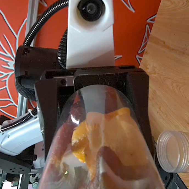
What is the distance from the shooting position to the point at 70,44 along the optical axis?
0.171 meters

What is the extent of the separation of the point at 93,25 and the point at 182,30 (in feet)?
1.476

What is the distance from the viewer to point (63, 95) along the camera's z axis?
6.62 inches

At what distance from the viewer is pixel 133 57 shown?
0.761 metres

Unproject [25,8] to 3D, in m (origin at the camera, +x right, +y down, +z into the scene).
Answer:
(-0.224, -0.266, 0.627)

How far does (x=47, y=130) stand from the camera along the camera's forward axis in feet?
0.452

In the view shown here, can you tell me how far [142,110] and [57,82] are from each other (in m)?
0.076

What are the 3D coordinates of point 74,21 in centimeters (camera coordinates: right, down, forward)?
(-1.5, -5.4, 14.7)

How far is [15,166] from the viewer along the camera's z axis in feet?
1.467

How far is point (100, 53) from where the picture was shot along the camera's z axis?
180mm

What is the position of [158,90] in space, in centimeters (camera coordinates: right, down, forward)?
(20.4, -1.0, 57.6)

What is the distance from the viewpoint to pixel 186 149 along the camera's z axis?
11.30 inches

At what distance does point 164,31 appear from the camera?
23.48 inches

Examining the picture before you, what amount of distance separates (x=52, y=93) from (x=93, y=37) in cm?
5.8

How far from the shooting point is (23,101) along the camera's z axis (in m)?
0.739

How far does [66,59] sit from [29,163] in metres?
0.354

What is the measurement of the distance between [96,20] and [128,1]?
59.8 centimetres

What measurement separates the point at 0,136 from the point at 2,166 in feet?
0.255
